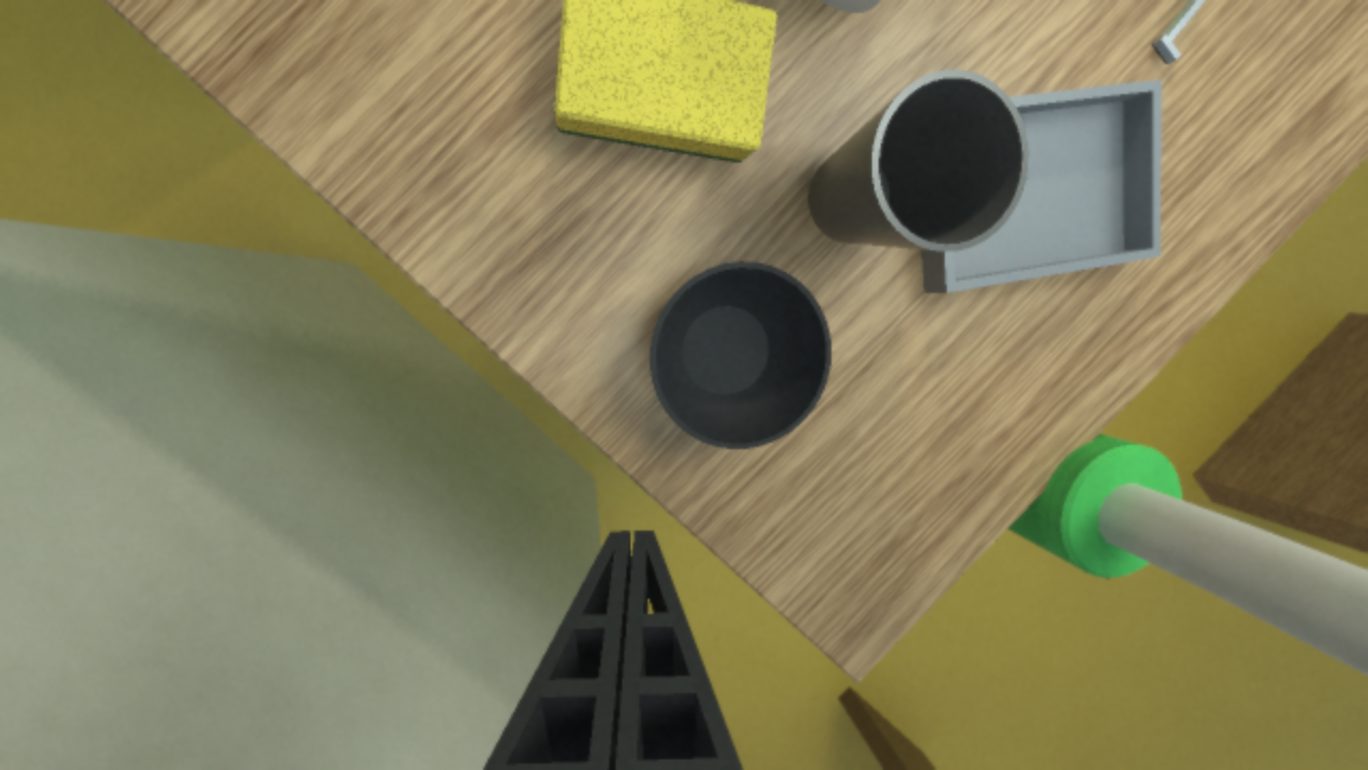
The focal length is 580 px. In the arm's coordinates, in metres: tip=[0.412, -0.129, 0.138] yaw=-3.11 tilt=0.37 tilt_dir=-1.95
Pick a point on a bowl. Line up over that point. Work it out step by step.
Bowl: at (740, 356)
Going straight down, the gripper lands at: (603, 414)
Offset right in the picture ≈ 0.076 m
Offset up in the picture ≈ 0.031 m
Picture right, in the arm's axes = (cos(yaw), sin(yaw)) = (cos(-3.11), sin(-3.11)) = (-1.000, -0.032)
Picture up, in the arm's axes = (-sin(yaw), cos(yaw)) = (0.032, -1.000)
Move = offset right × picture right + offset up × picture up = 0.076 × (-1.000, -0.032) + 0.031 × (0.032, -1.000) = (-0.075, -0.033) m
Goal = tip + move = (0.412, -0.129) + (-0.075, -0.033) = (0.337, -0.162) m
Length of the move = √((-0.075)² + (-0.033)²) = 0.082 m
Lined up already (within 0.02 m)? 0.082 ≥ 0.02, so no
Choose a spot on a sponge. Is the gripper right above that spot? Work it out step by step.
Sponge: at (665, 73)
Going straight down, the gripper lands at: (603, 414)
Offset right in the picture ≈ 0.032 m
Offset up in the picture ≈ 0.165 m
Picture right, in the arm's axes = (cos(yaw), sin(yaw)) = (cos(-3.11), sin(-3.11)) = (-1.000, -0.032)
Picture up, in the arm's axes = (-sin(yaw), cos(yaw)) = (0.032, -1.000)
Move = offset right × picture right + offset up × picture up = 0.032 × (-1.000, -0.032) + 0.165 × (0.032, -1.000) = (-0.027, -0.166) m
Goal = tip + move = (0.412, -0.129) + (-0.027, -0.166) = (0.385, -0.295) m
Length of the move = √((-0.027)² + (-0.166)²) = 0.168 m
Lined up (within 0.02 m)? 0.168 ≥ 0.02, so no
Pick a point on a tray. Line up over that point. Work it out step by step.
Tray: at (1071, 191)
Going straight down, the gripper lands at: (603, 414)
Offset right in the picture ≈ 0.280 m
Offset up in the picture ≈ 0.122 m
Picture right, in the arm's axes = (cos(yaw), sin(yaw)) = (cos(-3.11), sin(-3.11)) = (-1.000, -0.032)
Picture up, in the arm's axes = (-sin(yaw), cos(yaw)) = (0.032, -1.000)
Move = offset right × picture right + offset up × picture up = 0.280 × (-1.000, -0.032) + 0.122 × (0.032, -1.000) = (-0.276, -0.131) m
Goal = tip + move = (0.412, -0.129) + (-0.276, -0.131) = (0.136, -0.260) m
Length of the move = √((-0.276)² + (-0.131)²) = 0.306 m
Lined up already (within 0.02 m)? 0.306 ≥ 0.02, so no
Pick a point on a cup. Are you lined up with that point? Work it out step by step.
Cup: at (926, 167)
Going straight down, the gripper lands at: (603, 414)
Offset right in the picture ≈ 0.164 m
Offset up in the picture ≈ 0.127 m
Picture right, in the arm's axes = (cos(yaw), sin(yaw)) = (cos(-3.11), sin(-3.11)) = (-1.000, -0.032)
Picture up, in the arm's axes = (-sin(yaw), cos(yaw)) = (0.032, -1.000)
Move = offset right × picture right + offset up × picture up = 0.164 × (-1.000, -0.032) + 0.127 × (0.032, -1.000) = (-0.160, -0.132) m
Goal = tip + move = (0.412, -0.129) + (-0.160, -0.132) = (0.252, -0.261) m
Length of the move = √((-0.160)² + (-0.132)²) = 0.207 m
Lined up (within 0.02 m)? 0.207 ≥ 0.02, so no
